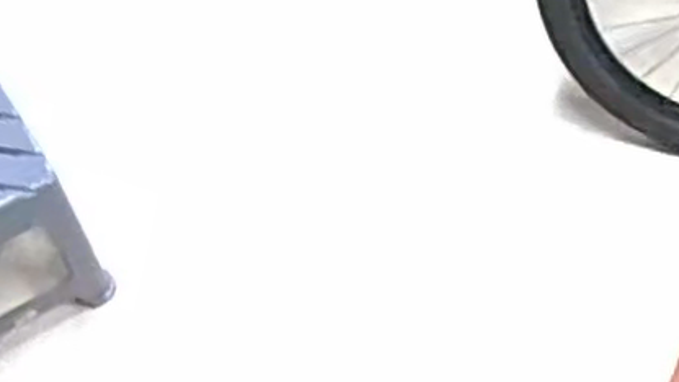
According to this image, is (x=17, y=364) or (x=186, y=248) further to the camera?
(x=186, y=248)

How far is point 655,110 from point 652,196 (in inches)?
4.98

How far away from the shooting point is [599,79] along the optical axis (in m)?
1.57

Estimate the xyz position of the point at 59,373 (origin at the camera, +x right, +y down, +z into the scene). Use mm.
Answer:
(-375, 244, 1459)

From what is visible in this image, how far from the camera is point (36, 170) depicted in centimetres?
126.5

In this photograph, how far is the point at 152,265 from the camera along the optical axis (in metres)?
1.61

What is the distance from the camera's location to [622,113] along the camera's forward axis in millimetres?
1602

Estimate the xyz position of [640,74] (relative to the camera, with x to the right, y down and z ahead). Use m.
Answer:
(0.421, -0.163, 1.581)

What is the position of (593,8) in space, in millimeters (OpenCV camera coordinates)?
(343, -246, 1522)

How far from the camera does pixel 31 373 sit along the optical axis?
4.730 feet

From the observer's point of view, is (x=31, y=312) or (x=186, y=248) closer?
(x=31, y=312)

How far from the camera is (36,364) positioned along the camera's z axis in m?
1.45

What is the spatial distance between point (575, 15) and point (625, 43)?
89 millimetres

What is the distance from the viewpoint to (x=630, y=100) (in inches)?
62.54

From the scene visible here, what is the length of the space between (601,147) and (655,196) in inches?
4.05

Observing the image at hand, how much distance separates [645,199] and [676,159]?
0.08m

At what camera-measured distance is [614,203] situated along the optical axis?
162.1cm

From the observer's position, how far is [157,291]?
5.167ft

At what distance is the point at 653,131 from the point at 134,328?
2.592ft

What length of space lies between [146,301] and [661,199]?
2.459 feet
